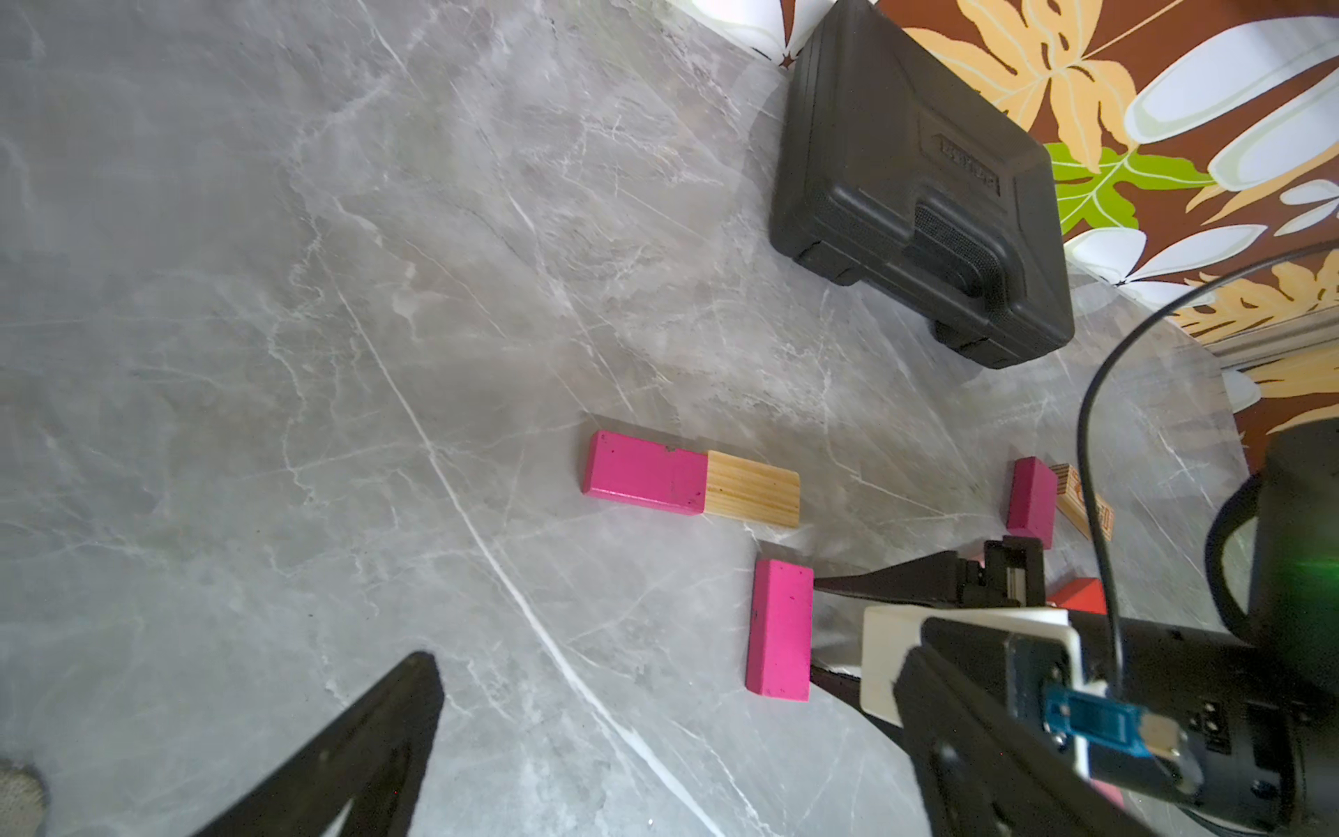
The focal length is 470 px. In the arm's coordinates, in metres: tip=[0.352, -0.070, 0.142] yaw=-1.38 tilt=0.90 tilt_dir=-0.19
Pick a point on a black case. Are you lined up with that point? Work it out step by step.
Black case: pixel (913, 201)
Going straight down, the gripper lands at: (542, 633)
Error right in the image ≈ 0.196 m
Error up in the image ≈ 0.230 m
Image right, in the arm's axes = (cos(yaw), sin(yaw)) = (cos(-1.38), sin(-1.38)) = (0.190, -0.982)
Image up, in the arm's axes = (-sin(yaw), cos(yaw)) = (0.982, 0.190)
Move = error right · image right + error up · image up = 0.196 · (0.190, -0.982) + 0.230 · (0.982, 0.190) = (0.263, -0.149) m
Goal = tip + move = (0.352, -0.070) + (0.263, -0.149) = (0.615, -0.219) m
Distance to move = √(0.263² + (-0.149)²) = 0.302 m
Lined up (within 0.02 m)? 0.302 ≥ 0.02, so no
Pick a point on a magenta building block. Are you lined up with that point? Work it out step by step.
Magenta building block: pixel (1034, 478)
Going straight down, the gripper lands at: (542, 633)
Error right in the image ≈ 0.358 m
Error up in the image ≈ 0.090 m
Image right, in the arm's axes = (cos(yaw), sin(yaw)) = (cos(-1.38), sin(-1.38)) = (0.190, -0.982)
Image up, in the arm's axes = (-sin(yaw), cos(yaw)) = (0.982, 0.190)
Move = error right · image right + error up · image up = 0.358 · (0.190, -0.982) + 0.090 · (0.982, 0.190) = (0.156, -0.334) m
Goal = tip + move = (0.352, -0.070) + (0.156, -0.334) = (0.508, -0.404) m
Distance to move = √(0.156² + (-0.334)²) = 0.369 m
Lined up (within 0.02 m)? 0.369 ≥ 0.02, so no
